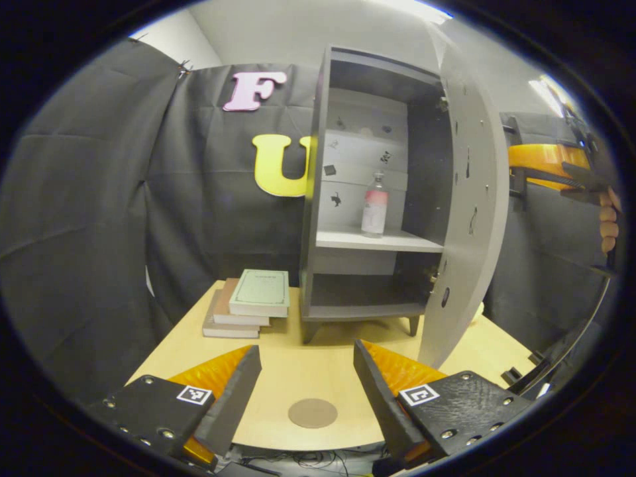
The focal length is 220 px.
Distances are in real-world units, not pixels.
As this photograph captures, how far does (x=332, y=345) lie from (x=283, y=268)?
48.4cm

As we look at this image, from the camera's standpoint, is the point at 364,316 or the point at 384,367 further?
the point at 364,316

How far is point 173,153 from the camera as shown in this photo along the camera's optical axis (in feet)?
2.414

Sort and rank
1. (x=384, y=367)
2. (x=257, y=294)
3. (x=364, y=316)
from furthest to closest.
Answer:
(x=257, y=294) → (x=364, y=316) → (x=384, y=367)

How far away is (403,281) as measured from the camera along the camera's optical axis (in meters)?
0.729

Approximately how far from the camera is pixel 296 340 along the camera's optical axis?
55.4cm

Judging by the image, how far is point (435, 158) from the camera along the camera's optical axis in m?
0.565

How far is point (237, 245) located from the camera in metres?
0.885

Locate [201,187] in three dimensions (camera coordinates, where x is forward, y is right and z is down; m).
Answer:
(0.813, -0.514, -0.259)

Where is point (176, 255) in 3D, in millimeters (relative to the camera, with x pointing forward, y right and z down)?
(833, -662, 88)

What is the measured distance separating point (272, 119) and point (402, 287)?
0.958 m

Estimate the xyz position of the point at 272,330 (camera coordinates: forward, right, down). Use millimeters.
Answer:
(590, -138, 323)

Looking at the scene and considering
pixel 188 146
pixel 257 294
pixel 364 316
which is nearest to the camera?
pixel 364 316

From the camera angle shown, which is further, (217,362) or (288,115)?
(288,115)

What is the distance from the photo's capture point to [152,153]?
2.327 ft

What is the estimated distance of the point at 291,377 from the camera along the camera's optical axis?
40.1cm

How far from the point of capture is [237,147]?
31.63 inches

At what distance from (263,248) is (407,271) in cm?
60.3

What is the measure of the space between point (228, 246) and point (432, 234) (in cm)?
80.8

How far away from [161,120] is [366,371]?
125.9cm

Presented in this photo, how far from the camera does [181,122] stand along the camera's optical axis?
71.4cm

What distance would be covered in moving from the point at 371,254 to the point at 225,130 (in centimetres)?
87.8

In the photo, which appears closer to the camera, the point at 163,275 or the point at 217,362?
the point at 217,362
